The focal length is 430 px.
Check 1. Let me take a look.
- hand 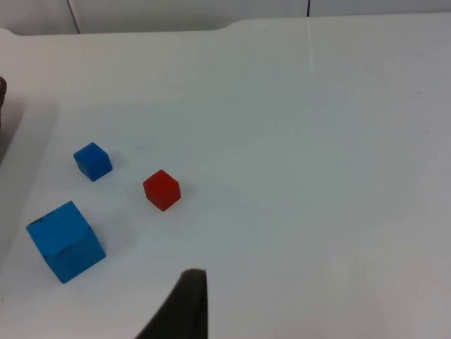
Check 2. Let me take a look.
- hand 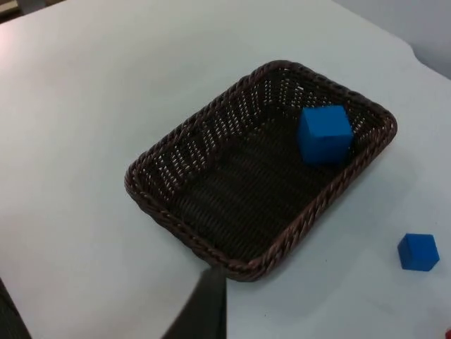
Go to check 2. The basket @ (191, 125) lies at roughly 50.0 cm from the camera.
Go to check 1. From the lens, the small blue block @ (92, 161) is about 49.9 cm away.
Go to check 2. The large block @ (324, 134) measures 7.0 cm across.
